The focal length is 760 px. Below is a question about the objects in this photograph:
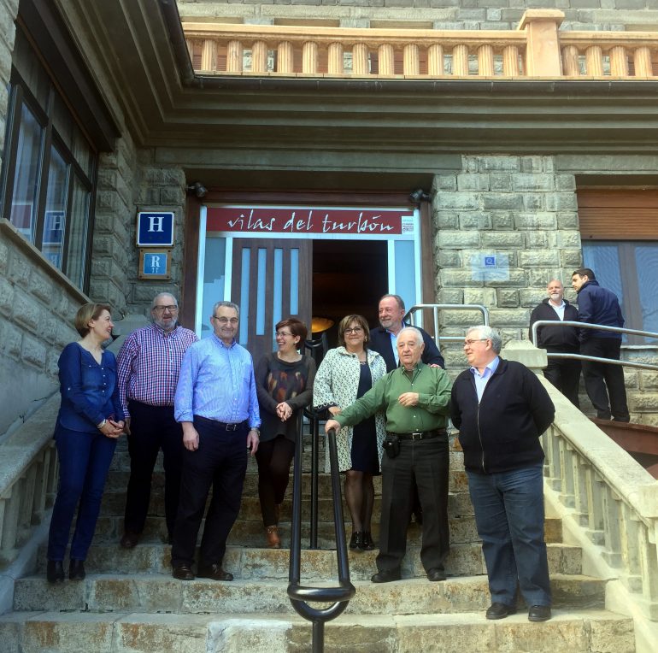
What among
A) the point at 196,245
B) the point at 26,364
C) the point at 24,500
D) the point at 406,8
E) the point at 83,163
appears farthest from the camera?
the point at 406,8

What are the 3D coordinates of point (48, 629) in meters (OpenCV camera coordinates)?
(-1.42, 1.53, 3.82)

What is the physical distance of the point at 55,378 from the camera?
6.21m

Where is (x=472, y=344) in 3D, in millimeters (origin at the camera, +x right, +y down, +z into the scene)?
(849, 108, 4461)

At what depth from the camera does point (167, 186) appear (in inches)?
330

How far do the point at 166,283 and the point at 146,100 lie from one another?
1.88m

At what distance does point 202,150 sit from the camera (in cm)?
848

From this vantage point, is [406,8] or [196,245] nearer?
[196,245]

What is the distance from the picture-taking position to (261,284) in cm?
865

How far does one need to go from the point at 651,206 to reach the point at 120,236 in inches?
236

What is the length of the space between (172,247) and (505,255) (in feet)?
11.9

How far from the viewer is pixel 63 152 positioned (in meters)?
6.83

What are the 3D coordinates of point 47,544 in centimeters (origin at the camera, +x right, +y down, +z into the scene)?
(-171, 133, 459)

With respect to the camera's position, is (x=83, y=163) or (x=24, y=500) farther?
(x=83, y=163)

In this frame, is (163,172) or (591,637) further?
(163,172)

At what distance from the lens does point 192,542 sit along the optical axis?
4.41m

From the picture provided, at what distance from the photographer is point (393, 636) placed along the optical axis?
382 centimetres

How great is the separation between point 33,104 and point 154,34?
1.38m

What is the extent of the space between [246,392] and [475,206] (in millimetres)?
4579

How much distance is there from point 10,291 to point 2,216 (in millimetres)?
542

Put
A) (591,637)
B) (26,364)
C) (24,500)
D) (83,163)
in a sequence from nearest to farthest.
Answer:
(591,637) → (24,500) → (26,364) → (83,163)

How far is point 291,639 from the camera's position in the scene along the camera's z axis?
3795 millimetres

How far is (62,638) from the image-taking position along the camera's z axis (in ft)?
12.5
